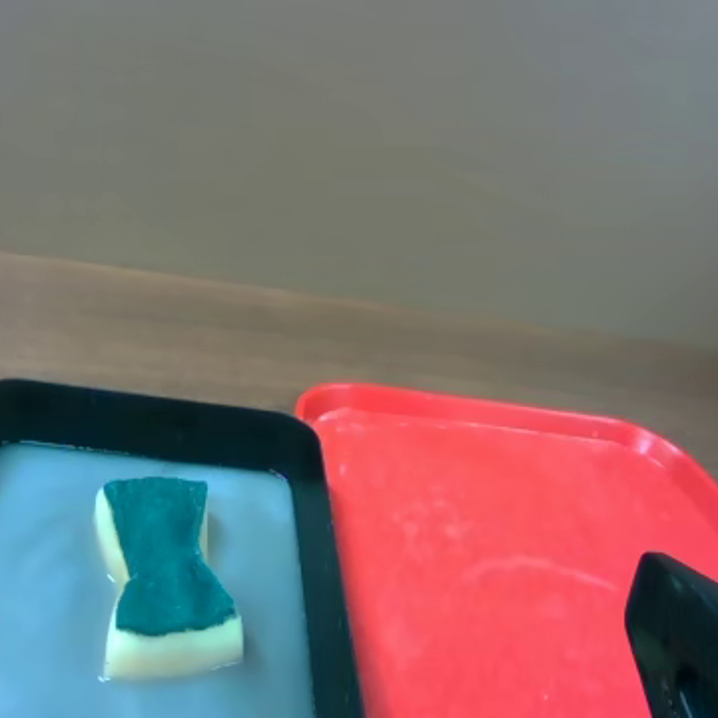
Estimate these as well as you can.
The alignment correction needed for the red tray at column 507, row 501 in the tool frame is 12.7 centimeters right and 18.7 centimeters down.
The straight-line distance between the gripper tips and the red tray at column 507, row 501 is 34.2 centimeters.
